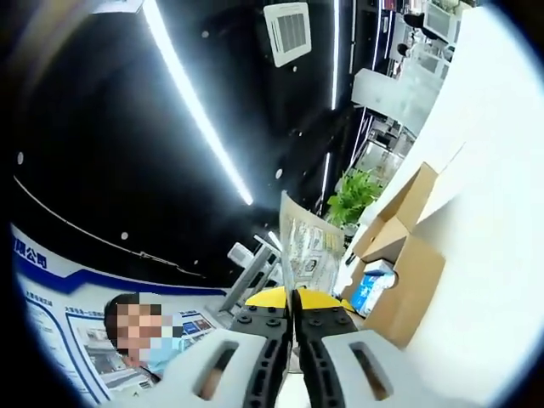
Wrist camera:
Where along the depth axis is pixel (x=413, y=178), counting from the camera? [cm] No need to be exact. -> 33 centimetres
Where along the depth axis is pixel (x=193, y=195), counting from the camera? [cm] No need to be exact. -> 220 centimetres
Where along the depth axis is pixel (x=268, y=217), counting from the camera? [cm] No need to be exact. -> 418 centimetres
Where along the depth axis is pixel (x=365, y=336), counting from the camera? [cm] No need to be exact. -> 5 centimetres
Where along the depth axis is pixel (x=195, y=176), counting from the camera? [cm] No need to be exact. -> 206 centimetres
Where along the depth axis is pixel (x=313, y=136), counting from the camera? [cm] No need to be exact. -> 387 centimetres
